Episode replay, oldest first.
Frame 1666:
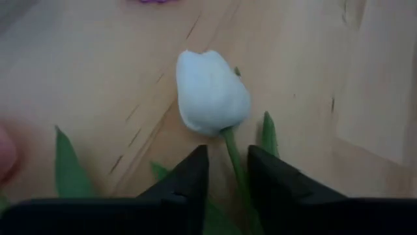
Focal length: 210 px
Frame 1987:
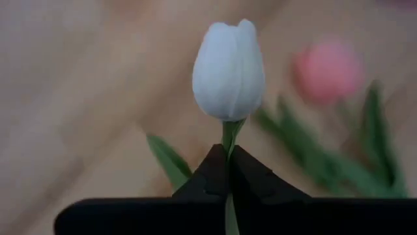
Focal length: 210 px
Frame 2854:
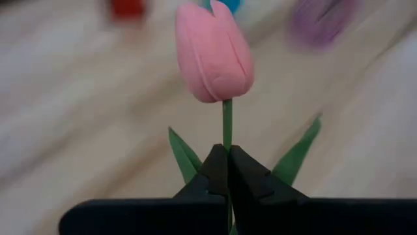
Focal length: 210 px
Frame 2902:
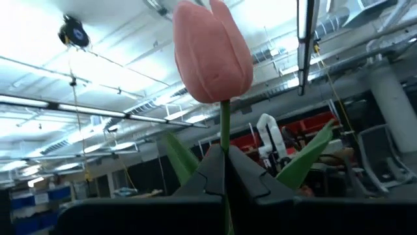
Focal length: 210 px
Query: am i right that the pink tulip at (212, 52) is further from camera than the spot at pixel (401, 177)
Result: no
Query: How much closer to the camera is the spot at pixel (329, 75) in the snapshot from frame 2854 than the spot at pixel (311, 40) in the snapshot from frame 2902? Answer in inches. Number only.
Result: 86
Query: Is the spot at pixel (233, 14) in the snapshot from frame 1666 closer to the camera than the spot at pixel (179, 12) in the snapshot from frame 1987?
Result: yes
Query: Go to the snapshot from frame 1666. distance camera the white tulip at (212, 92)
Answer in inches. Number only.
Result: 4
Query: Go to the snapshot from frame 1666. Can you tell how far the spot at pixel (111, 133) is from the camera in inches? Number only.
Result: 4
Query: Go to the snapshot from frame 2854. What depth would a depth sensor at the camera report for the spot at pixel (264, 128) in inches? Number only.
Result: 9
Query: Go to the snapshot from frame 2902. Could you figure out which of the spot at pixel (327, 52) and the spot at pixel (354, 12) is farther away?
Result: spot at pixel (327, 52)
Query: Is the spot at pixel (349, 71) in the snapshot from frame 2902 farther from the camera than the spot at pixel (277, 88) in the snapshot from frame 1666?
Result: yes
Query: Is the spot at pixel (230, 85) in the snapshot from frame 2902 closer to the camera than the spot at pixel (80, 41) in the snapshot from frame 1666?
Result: yes
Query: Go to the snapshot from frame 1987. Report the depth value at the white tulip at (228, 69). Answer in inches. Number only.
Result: 4
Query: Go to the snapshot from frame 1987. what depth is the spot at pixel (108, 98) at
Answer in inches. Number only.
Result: 7
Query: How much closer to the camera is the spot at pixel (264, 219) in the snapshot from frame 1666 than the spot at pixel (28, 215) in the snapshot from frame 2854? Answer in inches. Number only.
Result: 4
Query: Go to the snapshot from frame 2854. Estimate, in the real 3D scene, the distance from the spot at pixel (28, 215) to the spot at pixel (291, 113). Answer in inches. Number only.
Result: 11
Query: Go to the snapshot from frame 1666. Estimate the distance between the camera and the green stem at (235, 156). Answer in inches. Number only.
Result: 4
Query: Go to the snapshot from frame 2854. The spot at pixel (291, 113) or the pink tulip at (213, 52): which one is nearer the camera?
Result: pink tulip at (213, 52)
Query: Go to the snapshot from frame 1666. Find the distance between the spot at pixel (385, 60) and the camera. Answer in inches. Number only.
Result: 5
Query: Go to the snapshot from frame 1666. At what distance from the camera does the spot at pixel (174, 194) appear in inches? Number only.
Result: 2
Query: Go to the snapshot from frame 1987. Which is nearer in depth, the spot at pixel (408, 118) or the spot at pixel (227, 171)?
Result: spot at pixel (227, 171)
